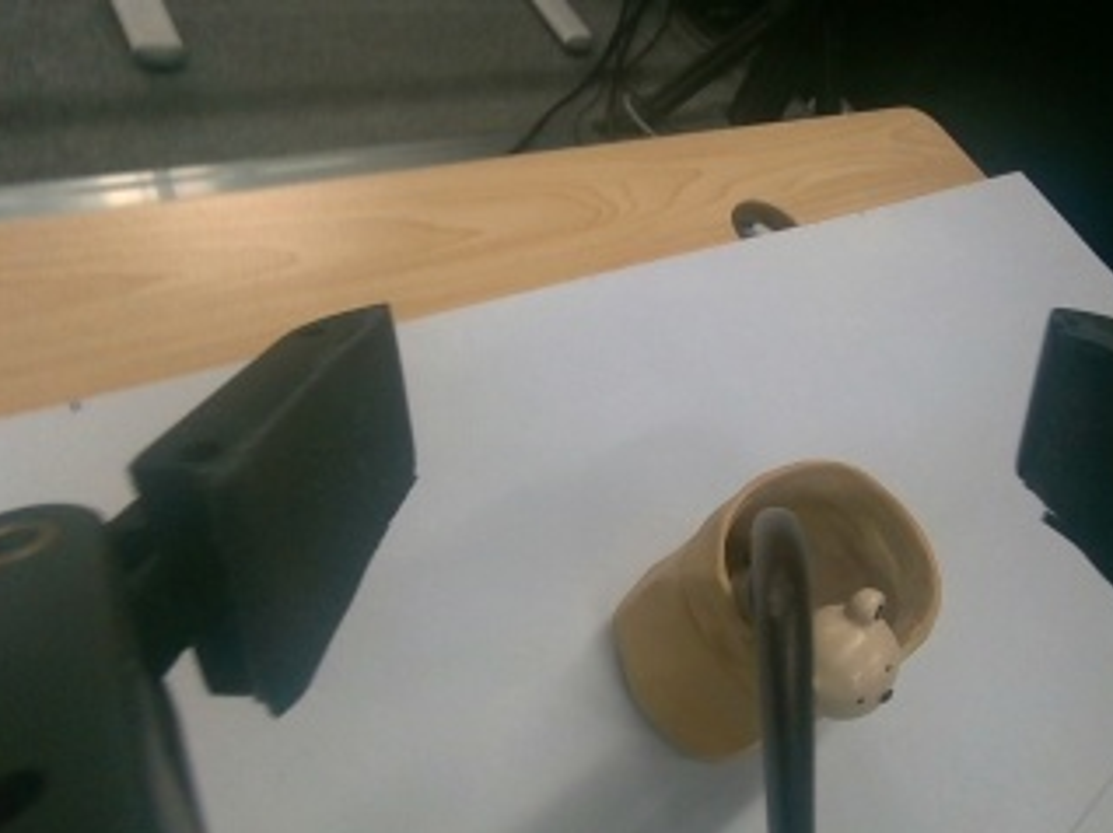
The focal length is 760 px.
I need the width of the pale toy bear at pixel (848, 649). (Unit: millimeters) Approximately 21 millimeters
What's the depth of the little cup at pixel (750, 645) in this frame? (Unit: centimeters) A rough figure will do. Approximately 20 centimeters
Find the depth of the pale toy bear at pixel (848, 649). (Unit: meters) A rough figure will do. Approximately 0.18 meters
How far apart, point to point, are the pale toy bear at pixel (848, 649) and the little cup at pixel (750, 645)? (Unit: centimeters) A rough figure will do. Approximately 3 centimeters
